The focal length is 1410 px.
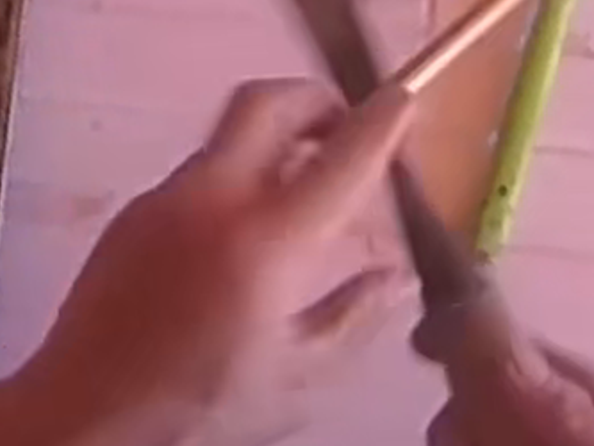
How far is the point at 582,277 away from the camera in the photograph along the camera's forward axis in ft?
2.38

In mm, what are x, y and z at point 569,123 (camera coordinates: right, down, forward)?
(142, -52, 725)

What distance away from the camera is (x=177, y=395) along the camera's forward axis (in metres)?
0.44

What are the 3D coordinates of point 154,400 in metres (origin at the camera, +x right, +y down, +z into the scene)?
(-0.043, 0.054, 0.437)

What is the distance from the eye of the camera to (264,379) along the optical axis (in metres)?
0.44

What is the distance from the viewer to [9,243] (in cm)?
72.4

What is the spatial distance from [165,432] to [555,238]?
0.34 meters

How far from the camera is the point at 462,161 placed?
0.72 meters

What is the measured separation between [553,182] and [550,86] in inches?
1.98

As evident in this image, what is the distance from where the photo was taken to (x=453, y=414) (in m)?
0.52

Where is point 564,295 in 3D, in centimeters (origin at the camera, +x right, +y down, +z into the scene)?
(13.9, 3.8, 72.3)

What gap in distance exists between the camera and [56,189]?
2.409 ft

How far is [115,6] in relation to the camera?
2.490ft

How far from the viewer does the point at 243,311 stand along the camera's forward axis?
0.43 m
